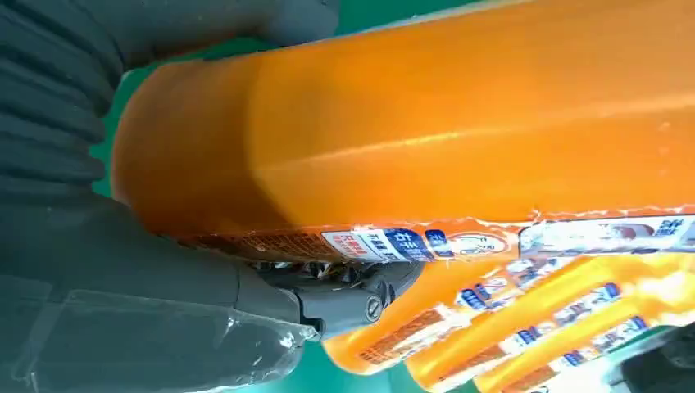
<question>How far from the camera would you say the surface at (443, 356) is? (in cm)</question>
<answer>29.4 cm</answer>
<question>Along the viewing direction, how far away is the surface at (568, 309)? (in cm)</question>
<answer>26.8 cm</answer>
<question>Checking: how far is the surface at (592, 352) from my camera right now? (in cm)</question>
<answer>35.4 cm</answer>
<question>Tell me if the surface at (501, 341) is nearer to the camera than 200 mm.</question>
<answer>no</answer>
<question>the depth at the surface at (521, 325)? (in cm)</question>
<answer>27.6 cm</answer>
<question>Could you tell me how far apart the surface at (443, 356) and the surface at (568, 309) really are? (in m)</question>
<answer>0.104 m</answer>
